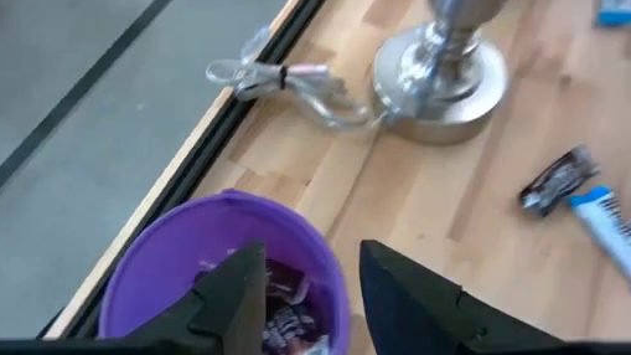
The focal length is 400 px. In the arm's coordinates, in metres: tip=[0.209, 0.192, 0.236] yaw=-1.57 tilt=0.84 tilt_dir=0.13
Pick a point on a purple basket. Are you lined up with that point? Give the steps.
Purple basket: pixel (226, 220)
Going straight down, the gripper lands at: (330, 335)
Gap right in the image ≈ -0.068 m
Gap up in the image ≈ 0.077 m
Image right, in the arm's axes = (cos(yaw), sin(yaw)) = (cos(-1.57), sin(-1.57)) = (0.001, -1.000)
Image up, in the arm's axes = (-sin(yaw), cos(yaw)) = (1.000, 0.001)
Move = gap right × image right + gap up × image up = -0.068 × (0.001, -1.000) + 0.077 × (1.000, 0.001) = (0.077, 0.068) m
Goal = tip + move = (0.209, 0.192) + (0.077, 0.068) = (0.286, 0.260) m
Length of the move = √(0.077² + 0.068²) = 0.103 m
Lined up (within 0.02 m)? 0.103 ≥ 0.02, so no
